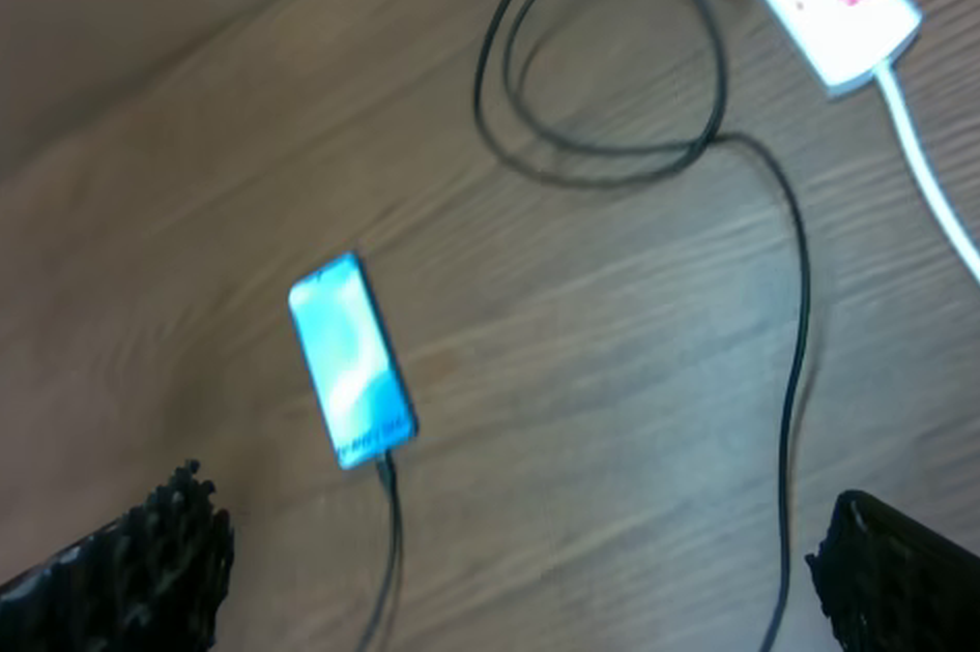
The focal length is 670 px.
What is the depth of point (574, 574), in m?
0.451
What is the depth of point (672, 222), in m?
0.461
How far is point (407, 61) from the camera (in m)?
0.567
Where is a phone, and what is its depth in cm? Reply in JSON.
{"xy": [330, 301], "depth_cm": 54.8}
